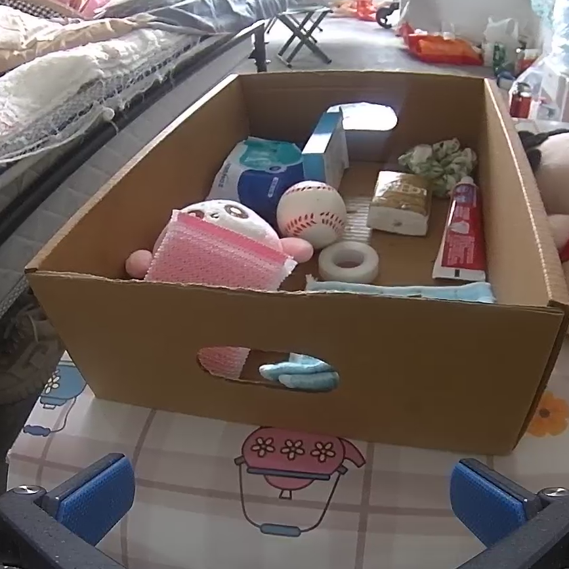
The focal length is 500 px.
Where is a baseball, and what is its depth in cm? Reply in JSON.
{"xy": [312, 210], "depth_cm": 37.3}
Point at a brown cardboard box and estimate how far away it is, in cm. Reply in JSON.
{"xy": [357, 366], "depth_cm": 23.4}
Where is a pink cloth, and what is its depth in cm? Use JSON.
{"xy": [219, 254], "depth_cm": 29.4}
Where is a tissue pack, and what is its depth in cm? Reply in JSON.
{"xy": [255, 172], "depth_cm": 43.3}
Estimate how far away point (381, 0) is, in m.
2.828
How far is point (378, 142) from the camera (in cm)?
49.6
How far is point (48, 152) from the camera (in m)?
0.555
